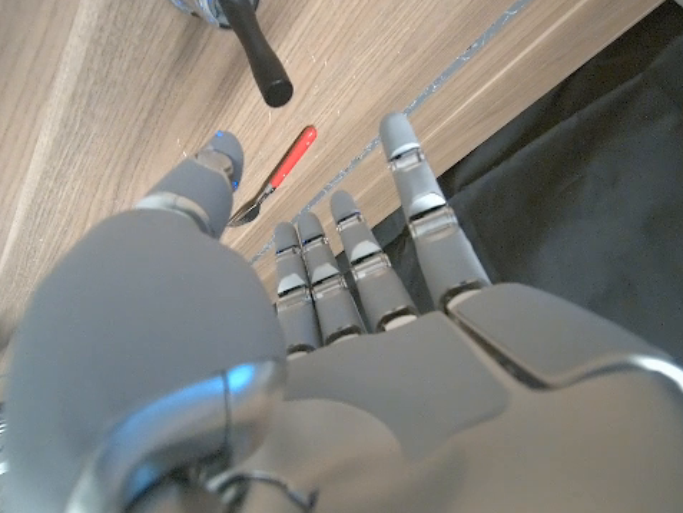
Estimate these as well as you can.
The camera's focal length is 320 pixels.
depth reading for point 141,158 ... 293mm
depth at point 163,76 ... 243mm
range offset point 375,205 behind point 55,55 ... 464mm
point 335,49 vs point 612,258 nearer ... point 335,49
